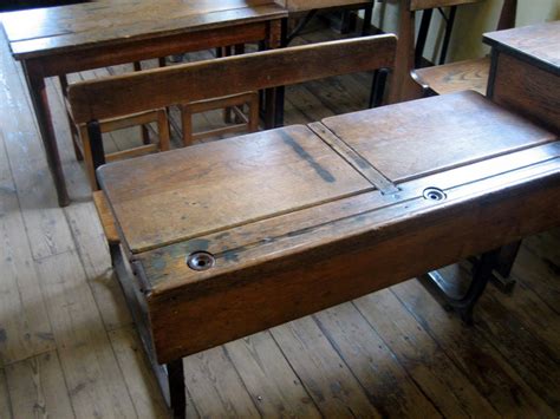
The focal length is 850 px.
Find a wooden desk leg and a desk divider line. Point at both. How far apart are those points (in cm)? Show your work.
Wooden desk leg: pixel (46, 128), depth ≈ 250.6 cm
Desk divider line: pixel (355, 159), depth ≈ 183.6 cm
Difference in the image plane ≈ 85.6 cm
Depth difference = 250.6 − 183.6 = 67.0 cm
Distance = √(difference in the image plane² + depth difference²) = √(85.6² + 67.0²) = 108.7 cm
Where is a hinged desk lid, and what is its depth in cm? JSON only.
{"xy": [223, 185], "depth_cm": 176.3}
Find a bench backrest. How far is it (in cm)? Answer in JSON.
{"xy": [227, 77], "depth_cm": 220.1}
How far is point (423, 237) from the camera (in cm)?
176.7
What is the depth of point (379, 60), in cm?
231.0
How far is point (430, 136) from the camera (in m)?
1.918
